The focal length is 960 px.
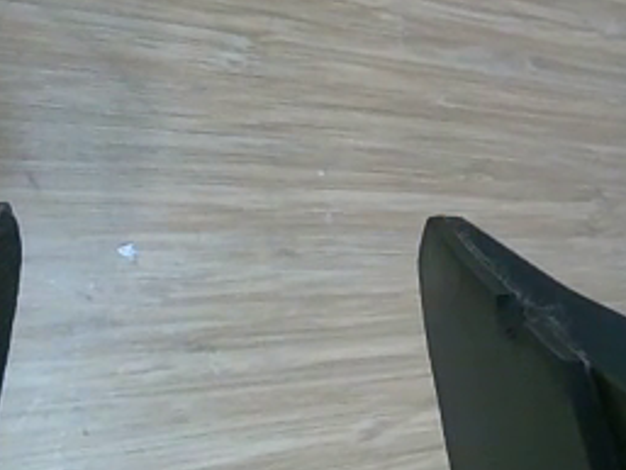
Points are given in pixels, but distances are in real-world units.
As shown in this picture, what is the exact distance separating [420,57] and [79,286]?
11.4 cm

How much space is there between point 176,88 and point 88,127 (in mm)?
23

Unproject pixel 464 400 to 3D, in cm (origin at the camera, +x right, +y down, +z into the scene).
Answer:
(1.9, 2.1, 12.9)

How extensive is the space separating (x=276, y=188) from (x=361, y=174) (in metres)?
0.028

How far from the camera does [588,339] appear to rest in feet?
0.319

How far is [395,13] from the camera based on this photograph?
25.5 cm

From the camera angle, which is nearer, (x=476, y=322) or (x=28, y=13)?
(x=476, y=322)

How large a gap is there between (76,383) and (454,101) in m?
0.131

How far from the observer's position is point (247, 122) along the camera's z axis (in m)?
0.230

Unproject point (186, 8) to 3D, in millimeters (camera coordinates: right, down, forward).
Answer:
(-29, -52, 215)

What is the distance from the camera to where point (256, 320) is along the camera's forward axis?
24.1cm

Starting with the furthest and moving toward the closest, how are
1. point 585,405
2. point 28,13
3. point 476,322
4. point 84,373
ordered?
point 84,373 → point 28,13 → point 476,322 → point 585,405

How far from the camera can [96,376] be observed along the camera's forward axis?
0.708ft

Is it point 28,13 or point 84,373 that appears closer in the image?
point 28,13

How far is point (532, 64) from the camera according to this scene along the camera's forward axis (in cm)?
29.1

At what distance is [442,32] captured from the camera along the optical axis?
26.6 cm

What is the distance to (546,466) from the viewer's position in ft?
0.321

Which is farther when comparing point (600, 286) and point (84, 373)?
point (600, 286)

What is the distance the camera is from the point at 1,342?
0.139 m

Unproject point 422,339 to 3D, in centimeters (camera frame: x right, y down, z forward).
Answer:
(3.0, 2.9, 27.9)

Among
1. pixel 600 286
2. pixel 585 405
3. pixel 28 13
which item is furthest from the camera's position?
pixel 600 286

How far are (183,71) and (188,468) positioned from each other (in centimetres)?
9.5

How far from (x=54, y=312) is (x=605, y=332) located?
0.449ft
